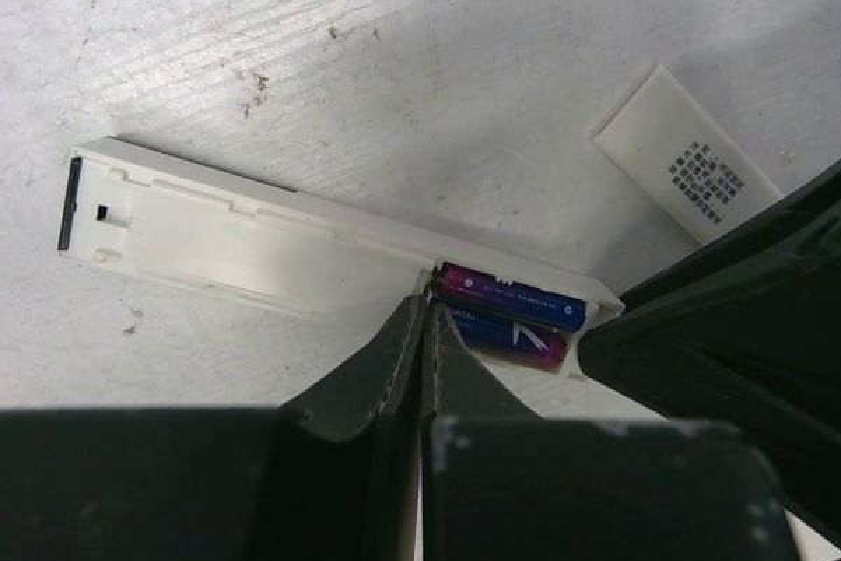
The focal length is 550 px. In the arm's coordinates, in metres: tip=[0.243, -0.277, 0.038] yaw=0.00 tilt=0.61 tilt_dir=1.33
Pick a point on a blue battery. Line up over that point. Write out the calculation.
Blue battery: at (458, 284)
Going straight down, the gripper lands at: (417, 282)
Error right in the image ~ 0.009 m
Error up in the image ~ 0.008 m
Image right, in the arm's axes = (cos(yaw), sin(yaw)) = (cos(0.00), sin(0.00)) = (1.000, 0.000)
Image up, in the arm's axes = (-sin(yaw), cos(yaw)) = (0.000, 1.000)
Move = error right * image right + error up * image up = 0.009 * (1.000, 0.000) + 0.008 * (0.000, 1.000) = (0.009, 0.008) m
New position = tip + move = (0.243, -0.277) + (0.009, 0.008) = (0.252, -0.269) m
Distance to move = sqrt(0.009**2 + 0.008**2) = 0.012 m
Lined up before the move (within 0.02 m)? 0.012 < 0.02, so yes
